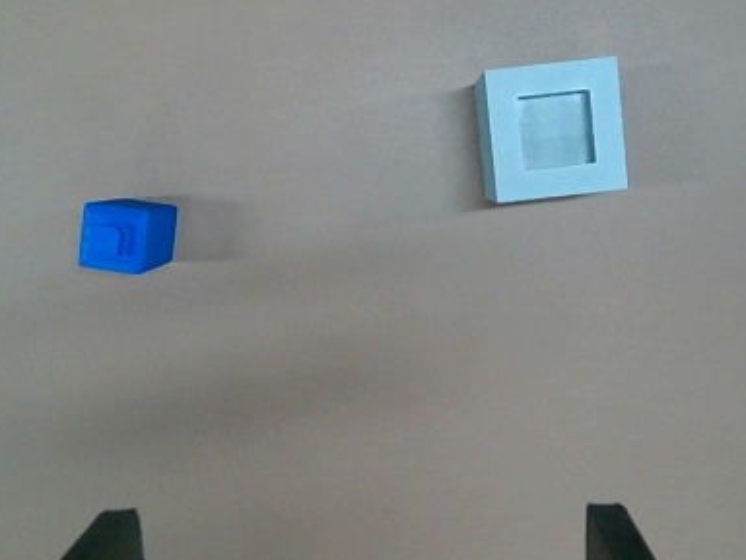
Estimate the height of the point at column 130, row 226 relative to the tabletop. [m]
roughly 0.068m
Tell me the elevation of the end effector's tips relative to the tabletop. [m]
roughly 0.441m
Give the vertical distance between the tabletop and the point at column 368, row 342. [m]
roughly 0.000m
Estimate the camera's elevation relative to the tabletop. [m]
roughly 0.590m
